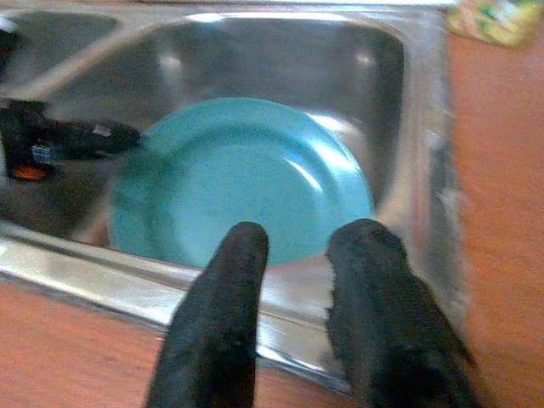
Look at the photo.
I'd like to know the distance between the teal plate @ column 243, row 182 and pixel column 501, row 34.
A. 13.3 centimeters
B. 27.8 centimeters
B

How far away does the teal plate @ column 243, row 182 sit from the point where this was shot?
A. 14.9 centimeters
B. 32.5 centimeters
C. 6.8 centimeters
B

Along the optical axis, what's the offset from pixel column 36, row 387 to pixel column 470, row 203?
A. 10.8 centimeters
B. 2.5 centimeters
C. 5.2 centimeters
C

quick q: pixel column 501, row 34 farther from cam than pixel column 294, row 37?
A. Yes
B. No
B

